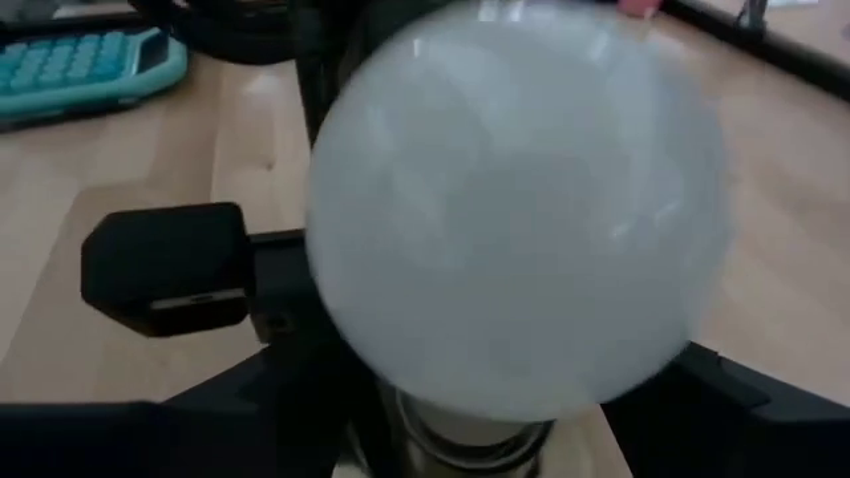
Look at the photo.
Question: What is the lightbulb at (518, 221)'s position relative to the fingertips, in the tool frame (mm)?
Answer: Shift 1 millimetre right, 38 millimetres up and 42 millimetres back.

